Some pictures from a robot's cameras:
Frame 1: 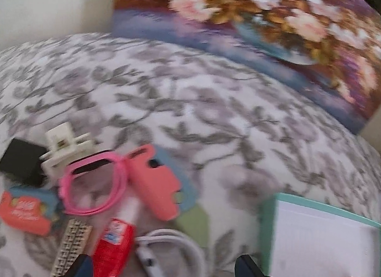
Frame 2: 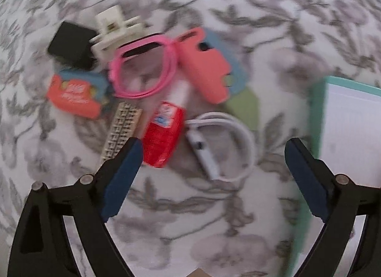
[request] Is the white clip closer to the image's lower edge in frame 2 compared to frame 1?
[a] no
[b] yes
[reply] a
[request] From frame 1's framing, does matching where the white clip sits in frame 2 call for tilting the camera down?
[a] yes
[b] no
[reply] a
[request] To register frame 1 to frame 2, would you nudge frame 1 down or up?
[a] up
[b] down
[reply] a
